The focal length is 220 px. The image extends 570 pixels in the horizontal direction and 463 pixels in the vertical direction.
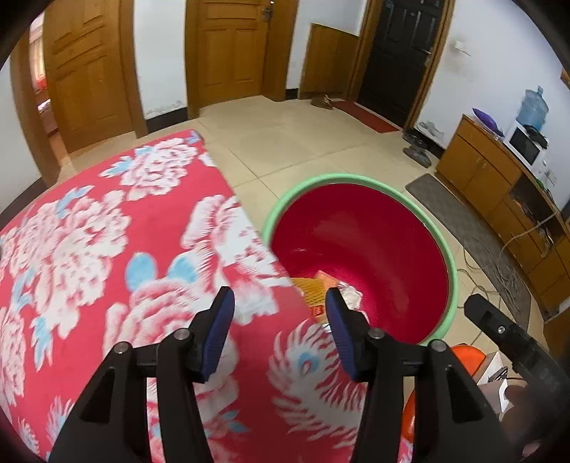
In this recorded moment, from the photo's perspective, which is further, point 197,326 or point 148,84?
point 148,84

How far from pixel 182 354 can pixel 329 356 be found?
0.362 ft

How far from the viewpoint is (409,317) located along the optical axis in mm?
267

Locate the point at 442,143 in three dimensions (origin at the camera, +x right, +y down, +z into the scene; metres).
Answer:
(1.563, -0.903, 1.583)

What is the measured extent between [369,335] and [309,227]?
0.26 m

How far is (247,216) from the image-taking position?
20.9cm

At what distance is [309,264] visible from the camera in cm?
40.9

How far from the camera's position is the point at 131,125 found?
1.32 meters

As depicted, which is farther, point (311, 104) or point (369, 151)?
point (311, 104)

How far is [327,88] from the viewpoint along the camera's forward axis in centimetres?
204.4

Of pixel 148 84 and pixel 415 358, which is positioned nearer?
pixel 415 358

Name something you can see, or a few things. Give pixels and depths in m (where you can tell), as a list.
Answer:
- cabinet (499, 178)
- red floral cloth (107, 249): 0.166 m
- orange-yellow wrapper (314, 290): 0.391 m
- pale crumpled wrapper (351, 294): 0.406 m

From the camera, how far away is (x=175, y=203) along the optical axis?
211 mm

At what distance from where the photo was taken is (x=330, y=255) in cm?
40.6

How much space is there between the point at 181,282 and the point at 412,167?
5.758ft

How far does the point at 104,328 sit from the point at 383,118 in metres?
2.76

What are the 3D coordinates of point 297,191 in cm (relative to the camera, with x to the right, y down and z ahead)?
(1.8, -5.3, 26.2)

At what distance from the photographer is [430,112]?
1.52 metres
